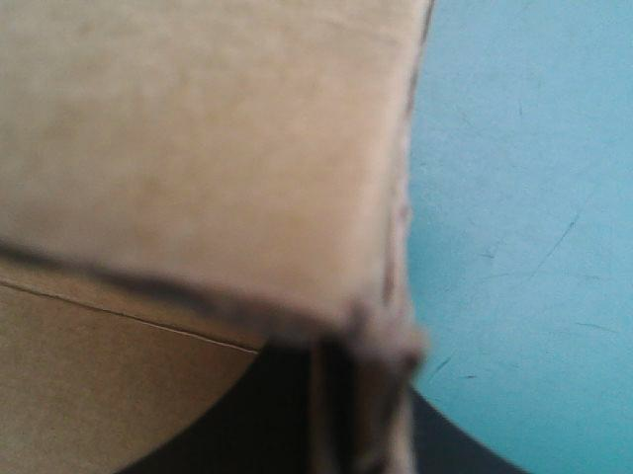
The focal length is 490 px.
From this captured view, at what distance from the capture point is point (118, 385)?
0.215 metres

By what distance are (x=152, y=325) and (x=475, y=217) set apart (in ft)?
0.481

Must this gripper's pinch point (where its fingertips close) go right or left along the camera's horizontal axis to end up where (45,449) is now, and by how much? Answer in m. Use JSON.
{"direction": "left", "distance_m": 0.122}

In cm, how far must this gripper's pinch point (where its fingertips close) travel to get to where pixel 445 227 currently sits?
10.9

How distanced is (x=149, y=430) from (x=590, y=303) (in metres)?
0.198

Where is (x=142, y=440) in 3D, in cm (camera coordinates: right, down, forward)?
(-7.5, 9.9, 21.5)

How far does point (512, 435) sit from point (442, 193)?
0.370ft

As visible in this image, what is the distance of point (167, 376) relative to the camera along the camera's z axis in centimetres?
21.3

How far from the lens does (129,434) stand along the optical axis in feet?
0.708

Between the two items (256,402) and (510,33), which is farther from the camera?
(510,33)

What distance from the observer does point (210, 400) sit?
0.700 feet

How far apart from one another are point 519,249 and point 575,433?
86 mm

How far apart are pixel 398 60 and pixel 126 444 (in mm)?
204

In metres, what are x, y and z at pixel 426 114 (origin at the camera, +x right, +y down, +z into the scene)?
(0.047, -0.043, 0.209)

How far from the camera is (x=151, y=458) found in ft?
0.199

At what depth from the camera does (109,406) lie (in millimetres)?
216

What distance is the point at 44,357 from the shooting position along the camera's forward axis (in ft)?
0.711

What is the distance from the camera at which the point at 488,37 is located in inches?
8.02

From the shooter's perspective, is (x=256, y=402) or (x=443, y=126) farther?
(x=443, y=126)

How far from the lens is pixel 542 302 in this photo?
0.212 metres

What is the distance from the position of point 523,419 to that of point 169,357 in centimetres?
15.8

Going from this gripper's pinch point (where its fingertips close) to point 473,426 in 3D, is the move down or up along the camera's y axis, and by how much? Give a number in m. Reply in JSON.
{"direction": "down", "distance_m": 0.063}

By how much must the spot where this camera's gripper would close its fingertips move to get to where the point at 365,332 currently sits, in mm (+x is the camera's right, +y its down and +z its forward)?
(20, 19, 90)

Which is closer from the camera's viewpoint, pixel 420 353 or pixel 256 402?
pixel 256 402

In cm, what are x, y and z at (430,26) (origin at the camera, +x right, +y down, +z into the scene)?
(4.8, -7.9, 20.5)
